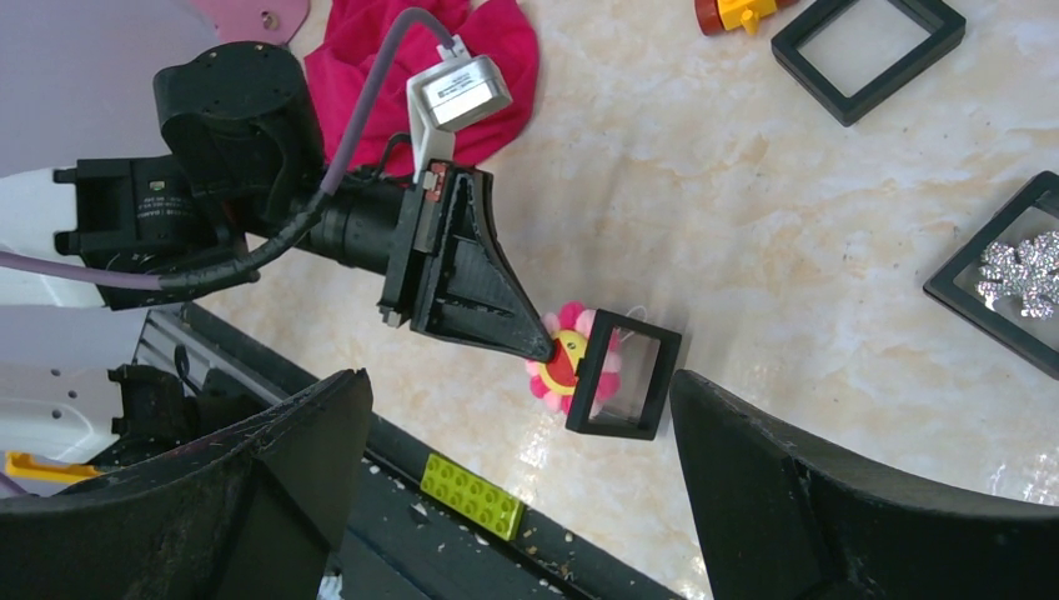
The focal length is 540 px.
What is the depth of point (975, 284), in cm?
26.1
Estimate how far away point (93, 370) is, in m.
0.44
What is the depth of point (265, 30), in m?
0.65
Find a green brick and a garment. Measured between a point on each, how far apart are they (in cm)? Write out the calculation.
Green brick: pixel (461, 490), depth ~ 42.7 cm
Garment: pixel (495, 30), depth ~ 44.9 cm
Gap in the image plane ~ 37.6 cm
Depth gap = 44.9 - 42.7 = 2.2 cm
Distance = sqrt(gap in the image plane**2 + depth gap**2) = sqrt(37.6**2 + 2.2**2) = 37.7 cm
